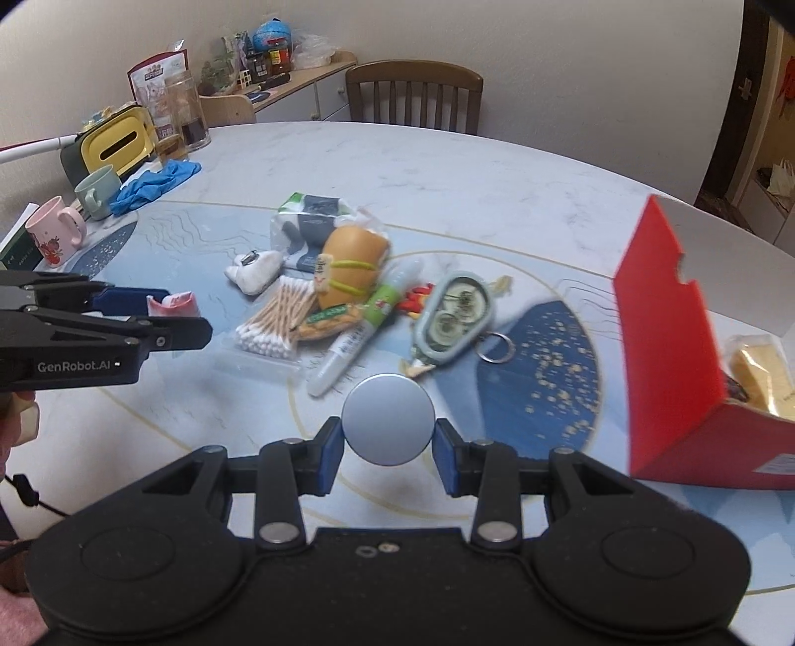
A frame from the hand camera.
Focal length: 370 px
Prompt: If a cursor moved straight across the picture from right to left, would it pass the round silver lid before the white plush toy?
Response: yes

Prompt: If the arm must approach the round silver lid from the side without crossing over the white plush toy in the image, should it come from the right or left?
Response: right

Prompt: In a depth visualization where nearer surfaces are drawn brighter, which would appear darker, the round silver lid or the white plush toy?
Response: the white plush toy

